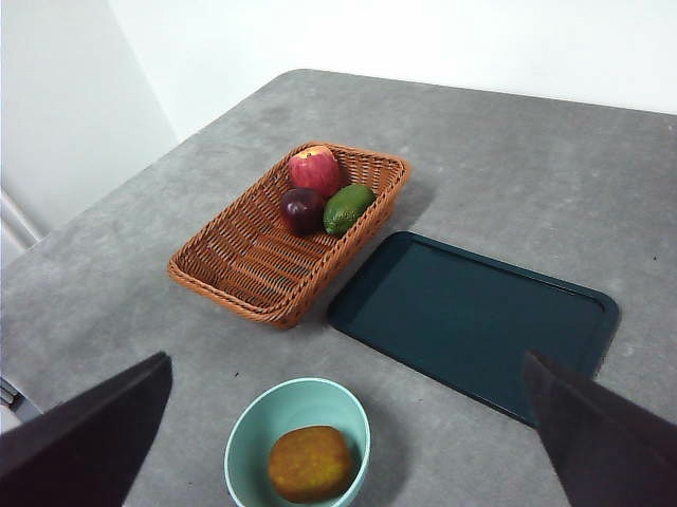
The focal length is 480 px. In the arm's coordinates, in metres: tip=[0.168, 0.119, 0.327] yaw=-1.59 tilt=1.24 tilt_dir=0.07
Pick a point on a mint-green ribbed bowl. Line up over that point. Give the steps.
Mint-green ribbed bowl: pixel (302, 401)
Spot straight below the gripper: below the picture
Offset right in the picture ≈ -0.109 m
Offset up in the picture ≈ 0.166 m
Picture right, in the arm's axes = (cos(yaw), sin(yaw)) = (cos(-1.59), sin(-1.59)) = (-0.019, -1.000)
Picture up, in the arm's axes = (-sin(yaw), cos(yaw)) = (1.000, -0.019)
Move = offset right · picture right + offset up · picture up = -0.109 · (-0.019, -1.000) + 0.166 · (1.000, -0.019) = (0.168, 0.106) m
New position = tip + move = (0.168, 0.119) + (0.168, 0.106) = (0.336, 0.225) m
Length of the move = √(0.168² + 0.106²) = 0.199 m
Lined up before moving (within 0.02 m)? 0.199 ≥ 0.02, so no
